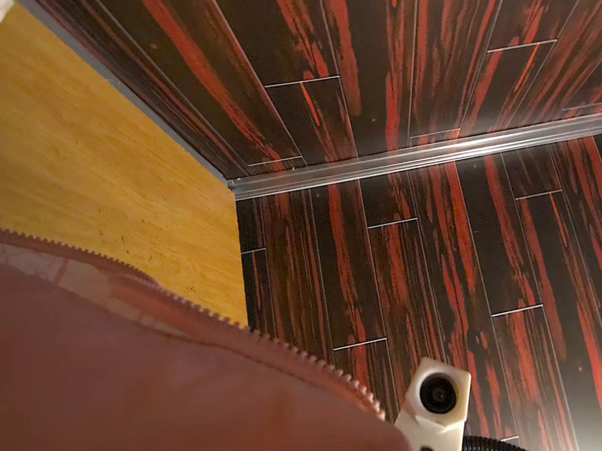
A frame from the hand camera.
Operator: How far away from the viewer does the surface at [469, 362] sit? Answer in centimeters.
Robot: It's 66.7 cm away.
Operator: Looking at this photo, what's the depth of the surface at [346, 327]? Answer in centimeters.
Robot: Estimated at 75.2 cm.
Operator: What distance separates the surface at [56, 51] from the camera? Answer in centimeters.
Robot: Roughly 45.7 cm from the viewpoint.
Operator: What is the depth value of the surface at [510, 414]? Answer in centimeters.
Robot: It's 62.2 cm away.
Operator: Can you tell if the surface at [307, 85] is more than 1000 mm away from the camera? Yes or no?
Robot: No
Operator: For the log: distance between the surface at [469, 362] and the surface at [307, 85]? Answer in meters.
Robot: Roughly 0.557 m in a straight line.
